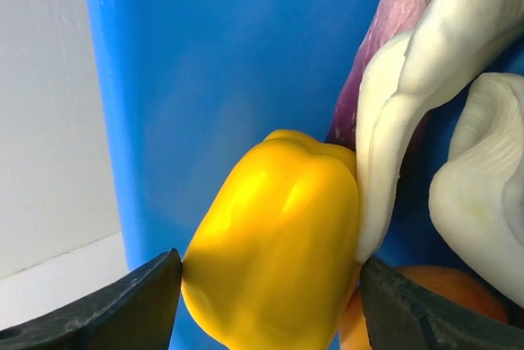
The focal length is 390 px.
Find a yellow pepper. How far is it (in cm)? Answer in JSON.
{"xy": [267, 261], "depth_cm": 11.9}
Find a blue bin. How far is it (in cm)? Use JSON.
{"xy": [225, 65], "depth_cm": 13.1}
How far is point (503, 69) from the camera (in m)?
0.112
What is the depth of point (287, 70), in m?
0.146
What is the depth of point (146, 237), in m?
0.170
